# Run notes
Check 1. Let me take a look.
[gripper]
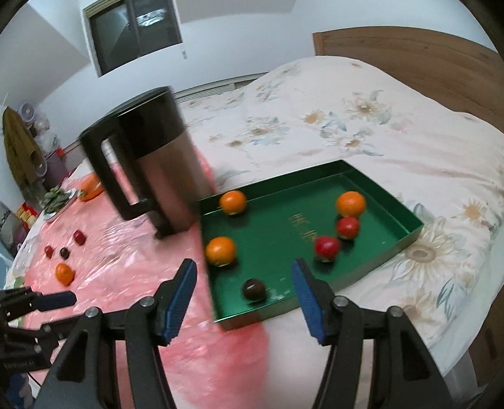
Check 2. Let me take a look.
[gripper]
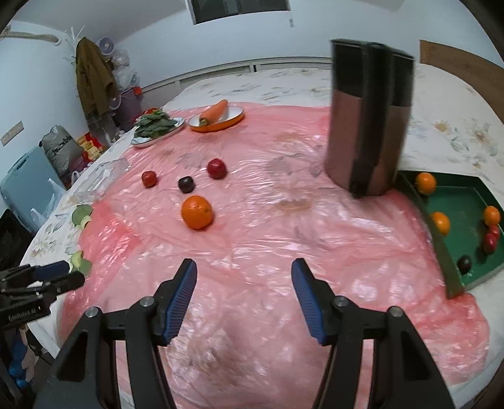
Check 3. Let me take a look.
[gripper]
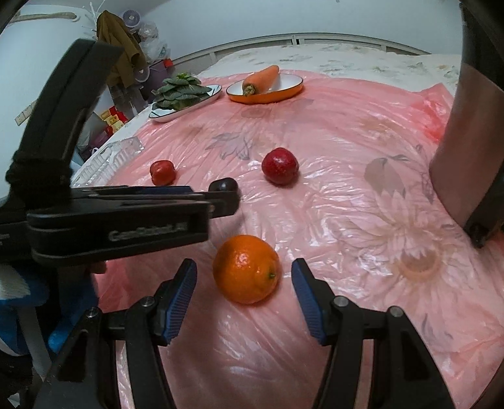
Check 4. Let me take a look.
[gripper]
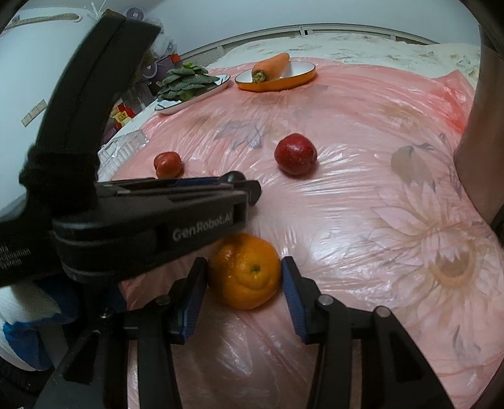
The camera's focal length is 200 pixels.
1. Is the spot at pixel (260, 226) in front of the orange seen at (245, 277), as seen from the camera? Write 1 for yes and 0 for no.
0
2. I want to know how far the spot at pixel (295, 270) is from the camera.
0.099 metres
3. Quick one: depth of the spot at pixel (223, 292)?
0.098 metres
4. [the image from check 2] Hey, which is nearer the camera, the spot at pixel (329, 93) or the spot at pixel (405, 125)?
the spot at pixel (405, 125)
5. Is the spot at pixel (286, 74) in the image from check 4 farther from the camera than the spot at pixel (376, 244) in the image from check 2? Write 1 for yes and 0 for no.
1
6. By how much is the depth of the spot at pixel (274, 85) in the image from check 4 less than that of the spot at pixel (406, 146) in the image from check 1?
0.085 metres
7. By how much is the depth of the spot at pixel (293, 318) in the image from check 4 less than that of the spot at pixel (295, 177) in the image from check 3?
0.111 metres
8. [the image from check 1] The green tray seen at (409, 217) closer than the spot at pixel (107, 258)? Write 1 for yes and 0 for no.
1
